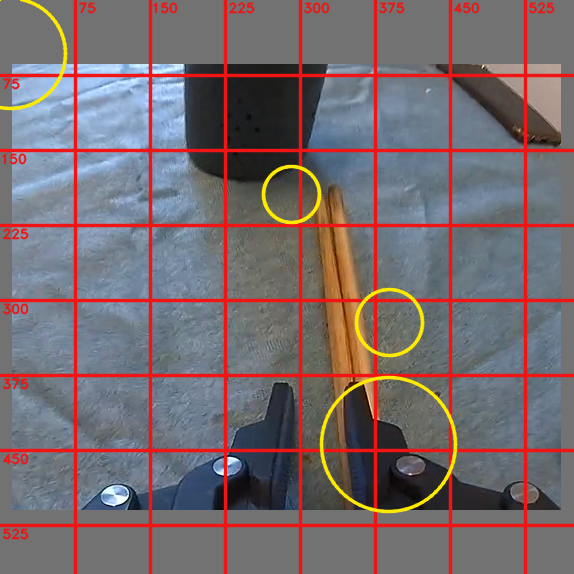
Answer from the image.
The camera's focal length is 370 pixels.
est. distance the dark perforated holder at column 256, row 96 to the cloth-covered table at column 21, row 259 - 142 millimetres
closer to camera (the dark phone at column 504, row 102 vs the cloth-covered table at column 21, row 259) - the cloth-covered table
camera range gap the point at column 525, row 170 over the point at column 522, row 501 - 190 millimetres
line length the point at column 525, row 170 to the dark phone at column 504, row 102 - 121 millimetres
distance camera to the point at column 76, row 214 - 174 millimetres
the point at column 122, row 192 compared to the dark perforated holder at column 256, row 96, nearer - the dark perforated holder at column 256, row 96
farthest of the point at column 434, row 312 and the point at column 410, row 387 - the point at column 434, row 312
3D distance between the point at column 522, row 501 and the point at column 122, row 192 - 214 millimetres
